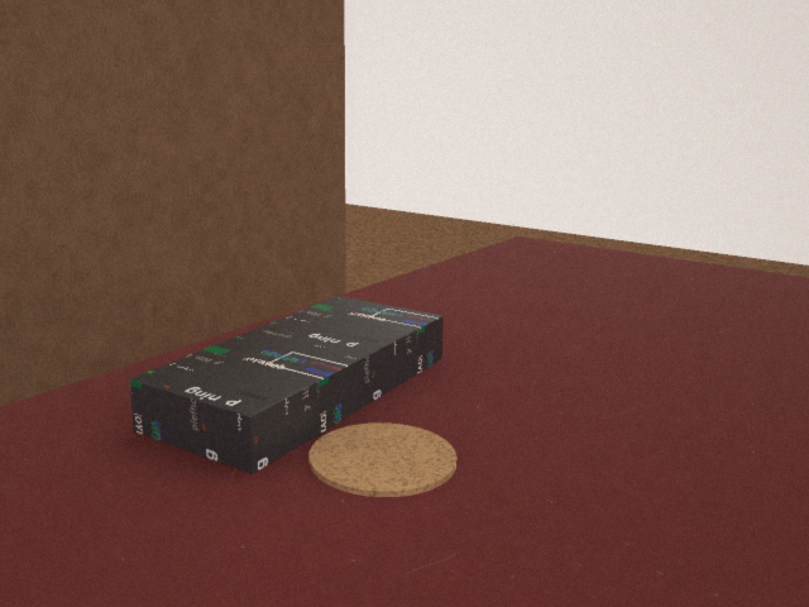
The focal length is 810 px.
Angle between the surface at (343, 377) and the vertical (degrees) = 1 deg
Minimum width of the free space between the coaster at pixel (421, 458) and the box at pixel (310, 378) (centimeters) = 0.8 centimeters
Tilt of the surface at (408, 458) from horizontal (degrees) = 0 deg
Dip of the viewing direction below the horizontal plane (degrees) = 17 deg
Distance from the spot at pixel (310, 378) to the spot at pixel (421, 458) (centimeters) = 9.5 centimeters
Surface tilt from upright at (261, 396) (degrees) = 90 deg
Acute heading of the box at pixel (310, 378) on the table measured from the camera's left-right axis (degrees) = 59 deg
